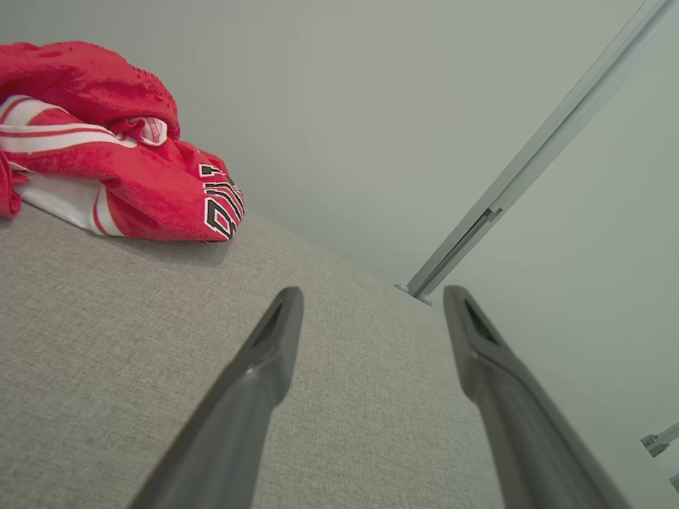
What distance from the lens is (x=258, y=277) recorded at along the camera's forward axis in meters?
0.33

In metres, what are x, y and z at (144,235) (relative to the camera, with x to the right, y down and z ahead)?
(-0.141, -0.014, 0.278)

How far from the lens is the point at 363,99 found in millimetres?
607

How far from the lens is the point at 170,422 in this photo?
202mm

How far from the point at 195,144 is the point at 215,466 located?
68.9 cm

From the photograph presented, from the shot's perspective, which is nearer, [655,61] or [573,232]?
[655,61]

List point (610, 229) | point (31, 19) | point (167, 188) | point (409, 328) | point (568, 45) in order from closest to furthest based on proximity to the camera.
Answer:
point (167, 188) → point (409, 328) → point (568, 45) → point (31, 19) → point (610, 229)

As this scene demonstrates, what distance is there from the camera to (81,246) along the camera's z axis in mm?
261

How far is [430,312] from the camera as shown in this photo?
1.535ft

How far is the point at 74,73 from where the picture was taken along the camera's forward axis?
264 mm

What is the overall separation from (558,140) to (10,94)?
0.73 metres

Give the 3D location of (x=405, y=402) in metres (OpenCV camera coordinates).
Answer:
(0.056, 0.124, 0.299)

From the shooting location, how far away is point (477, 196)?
67.9 cm

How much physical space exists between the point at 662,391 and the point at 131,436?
1283 mm

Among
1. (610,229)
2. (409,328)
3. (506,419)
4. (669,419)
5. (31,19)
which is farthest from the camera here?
(669,419)

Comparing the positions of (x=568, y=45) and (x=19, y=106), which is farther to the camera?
(x=568, y=45)

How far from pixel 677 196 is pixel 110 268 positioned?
0.93m

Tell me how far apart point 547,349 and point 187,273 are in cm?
89.3

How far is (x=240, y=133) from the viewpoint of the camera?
0.65 metres

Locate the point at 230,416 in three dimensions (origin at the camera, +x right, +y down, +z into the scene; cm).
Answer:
(-2.1, 3.1, 7.2)

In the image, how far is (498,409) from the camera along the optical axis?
0.217ft

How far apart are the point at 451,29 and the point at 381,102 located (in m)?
0.16

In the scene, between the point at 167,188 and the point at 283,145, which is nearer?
the point at 167,188
